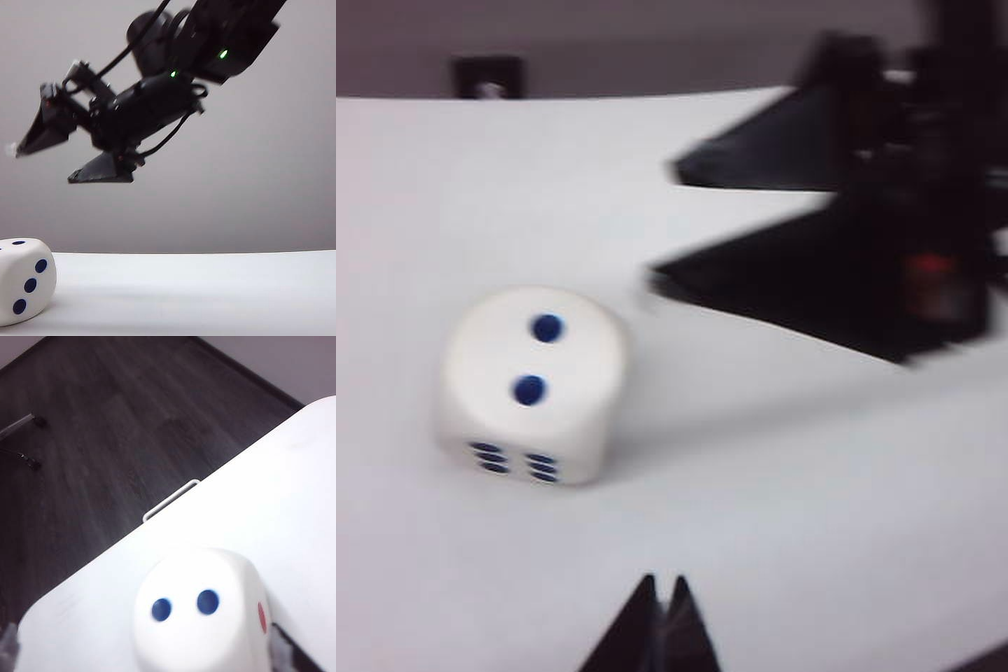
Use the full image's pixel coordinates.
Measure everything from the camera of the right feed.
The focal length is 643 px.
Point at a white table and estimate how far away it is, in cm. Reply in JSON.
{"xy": [898, 498], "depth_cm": 40.2}
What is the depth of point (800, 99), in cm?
25.1
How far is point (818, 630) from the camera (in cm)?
35.7
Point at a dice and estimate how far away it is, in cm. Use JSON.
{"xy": [535, 383], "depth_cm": 29.6}
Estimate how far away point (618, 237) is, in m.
0.44
